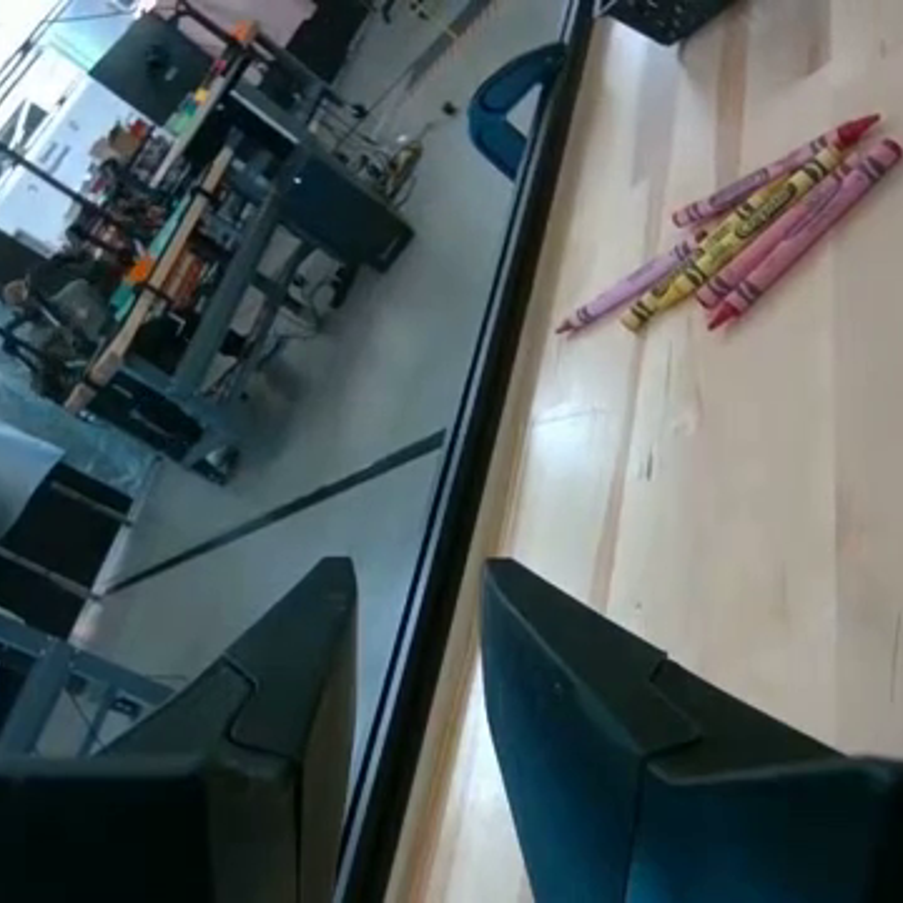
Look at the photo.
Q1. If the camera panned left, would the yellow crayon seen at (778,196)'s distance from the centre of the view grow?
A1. yes

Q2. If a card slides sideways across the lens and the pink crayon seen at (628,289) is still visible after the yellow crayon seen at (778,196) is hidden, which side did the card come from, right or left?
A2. right

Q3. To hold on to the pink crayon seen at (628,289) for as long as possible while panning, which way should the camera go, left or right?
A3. right

